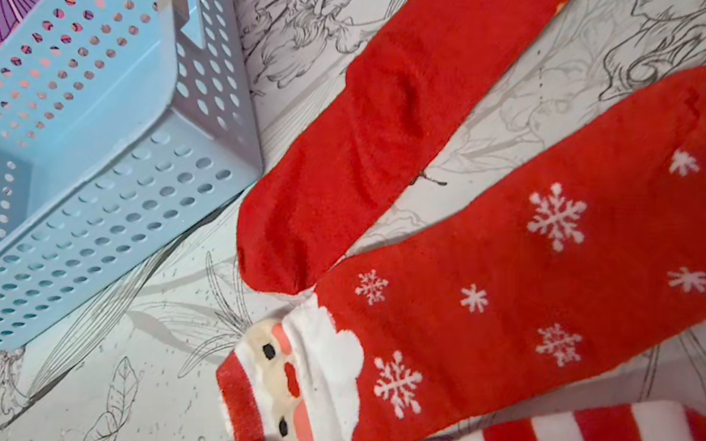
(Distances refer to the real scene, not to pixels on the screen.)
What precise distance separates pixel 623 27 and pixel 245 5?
269 mm

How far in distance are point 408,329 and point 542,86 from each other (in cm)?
11.7

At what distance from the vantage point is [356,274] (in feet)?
0.822

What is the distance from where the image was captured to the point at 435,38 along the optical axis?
28.7 centimetres

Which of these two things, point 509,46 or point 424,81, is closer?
point 509,46

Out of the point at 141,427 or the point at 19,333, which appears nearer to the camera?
the point at 141,427

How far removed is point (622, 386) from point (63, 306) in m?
0.358

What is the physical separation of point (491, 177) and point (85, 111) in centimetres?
39.8

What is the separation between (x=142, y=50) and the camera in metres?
0.460

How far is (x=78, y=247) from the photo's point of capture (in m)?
0.330

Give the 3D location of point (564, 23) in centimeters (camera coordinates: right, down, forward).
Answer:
(9.4, -8.2, 25.7)

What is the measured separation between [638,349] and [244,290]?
7.73 inches

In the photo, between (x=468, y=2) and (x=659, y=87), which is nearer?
(x=659, y=87)

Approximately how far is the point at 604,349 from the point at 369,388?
9.2 centimetres

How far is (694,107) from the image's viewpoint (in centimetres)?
19.8

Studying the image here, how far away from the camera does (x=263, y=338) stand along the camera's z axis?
271 millimetres

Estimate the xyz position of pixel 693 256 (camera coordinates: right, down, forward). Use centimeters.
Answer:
(11.3, 1.2, 18.9)

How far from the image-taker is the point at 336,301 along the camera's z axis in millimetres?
250

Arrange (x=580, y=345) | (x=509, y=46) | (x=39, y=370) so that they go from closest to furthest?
(x=580, y=345) → (x=509, y=46) → (x=39, y=370)

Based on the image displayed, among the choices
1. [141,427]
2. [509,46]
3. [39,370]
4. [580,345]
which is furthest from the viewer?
[39,370]

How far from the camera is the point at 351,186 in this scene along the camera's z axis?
28.2 centimetres

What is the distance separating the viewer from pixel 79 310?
1.278ft

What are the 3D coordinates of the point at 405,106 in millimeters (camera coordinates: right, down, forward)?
(25, -53, 278)
